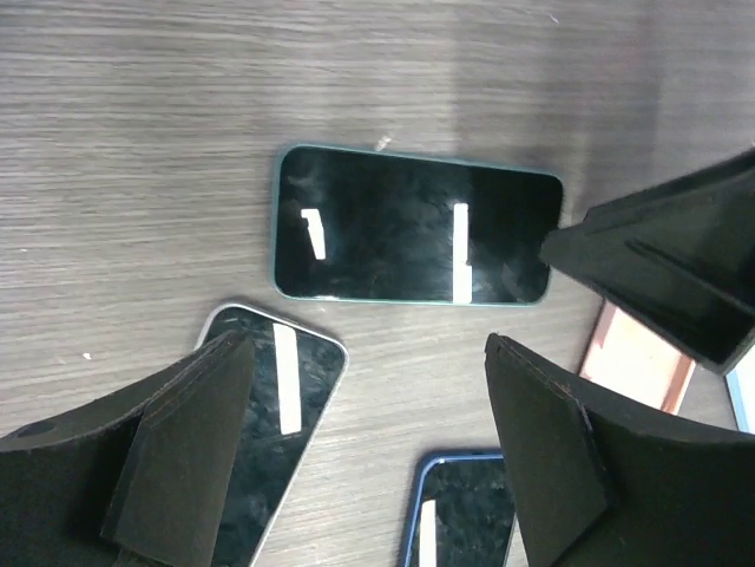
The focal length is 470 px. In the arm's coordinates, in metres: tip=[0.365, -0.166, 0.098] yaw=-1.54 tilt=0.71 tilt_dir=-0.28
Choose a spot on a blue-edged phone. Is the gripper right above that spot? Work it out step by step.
Blue-edged phone: pixel (460, 522)
Going straight down, the gripper lands at: (327, 292)
Offset right in the picture ≈ 0.078 m
Offset up in the picture ≈ -0.146 m
Picture right, in the arm's axes = (cos(yaw), sin(yaw)) = (cos(-1.54), sin(-1.54)) = (0.031, -1.000)
Picture up, in the arm's axes = (-sin(yaw), cos(yaw)) = (1.000, 0.031)
Move = offset right × picture right + offset up × picture up = 0.078 × (0.031, -1.000) + (-0.146) × (1.000, 0.031) = (-0.144, -0.083) m
New position = tip + move = (0.365, -0.166) + (-0.144, -0.083) = (0.221, -0.249) m
Distance to move = √((-0.144)² + (-0.083)²) = 0.166 m
Lined up (within 0.02 m)? 0.166 ≥ 0.02, so no
